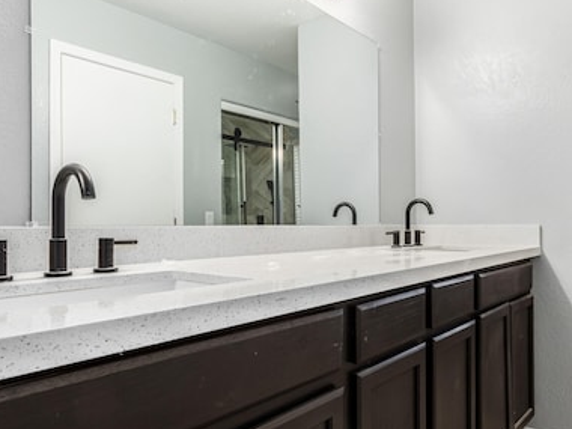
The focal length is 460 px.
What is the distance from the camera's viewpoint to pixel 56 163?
1240mm

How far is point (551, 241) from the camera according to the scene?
212cm

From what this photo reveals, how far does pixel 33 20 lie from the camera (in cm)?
122

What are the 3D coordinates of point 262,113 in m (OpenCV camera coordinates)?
(-0.08, -0.38, 1.80)

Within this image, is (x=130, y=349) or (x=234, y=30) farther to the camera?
(x=234, y=30)

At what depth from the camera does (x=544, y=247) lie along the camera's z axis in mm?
2139

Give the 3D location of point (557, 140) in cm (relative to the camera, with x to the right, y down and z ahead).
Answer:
(129, -35, 210)

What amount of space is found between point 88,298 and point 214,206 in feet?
1.93

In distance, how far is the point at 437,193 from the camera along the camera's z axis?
2.54 metres

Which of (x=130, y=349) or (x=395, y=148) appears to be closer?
(x=130, y=349)

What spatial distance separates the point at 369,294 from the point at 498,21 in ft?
6.41

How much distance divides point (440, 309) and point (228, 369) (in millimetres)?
803

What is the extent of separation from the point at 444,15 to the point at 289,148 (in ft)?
4.44

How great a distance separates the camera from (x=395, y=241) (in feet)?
7.54

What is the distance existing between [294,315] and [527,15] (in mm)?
2146

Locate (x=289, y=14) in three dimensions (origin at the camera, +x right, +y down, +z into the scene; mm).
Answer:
(23, -811, 1920)

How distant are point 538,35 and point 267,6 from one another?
1.35m

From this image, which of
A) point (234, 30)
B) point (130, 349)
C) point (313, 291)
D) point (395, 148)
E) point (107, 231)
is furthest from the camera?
point (395, 148)

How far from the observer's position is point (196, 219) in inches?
60.4

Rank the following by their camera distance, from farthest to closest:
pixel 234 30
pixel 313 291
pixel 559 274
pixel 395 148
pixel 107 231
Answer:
pixel 395 148 > pixel 559 274 > pixel 234 30 > pixel 107 231 > pixel 313 291

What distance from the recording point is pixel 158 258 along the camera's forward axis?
4.63 feet

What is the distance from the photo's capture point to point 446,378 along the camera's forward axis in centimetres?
134

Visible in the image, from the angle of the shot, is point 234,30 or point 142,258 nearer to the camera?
point 142,258
